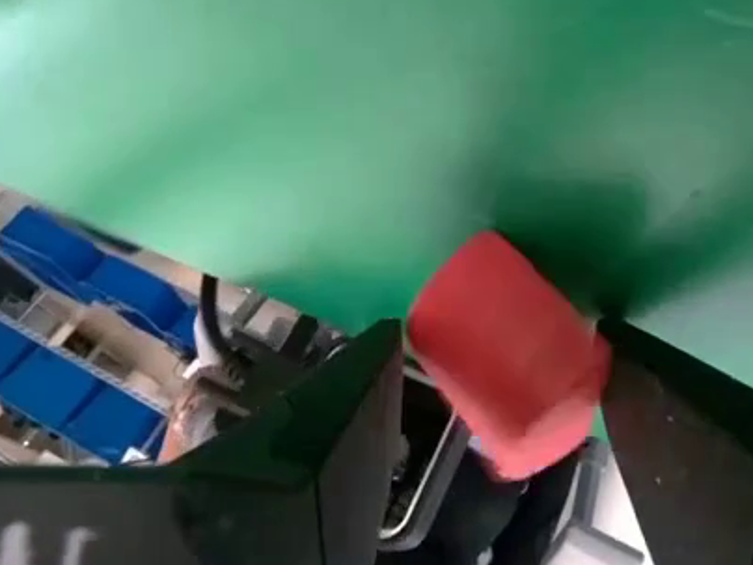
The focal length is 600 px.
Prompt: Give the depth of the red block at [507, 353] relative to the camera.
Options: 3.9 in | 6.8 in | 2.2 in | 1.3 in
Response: 3.9 in

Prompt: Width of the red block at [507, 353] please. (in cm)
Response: 2.7 cm

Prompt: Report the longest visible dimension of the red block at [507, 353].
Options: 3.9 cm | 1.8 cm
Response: 3.9 cm

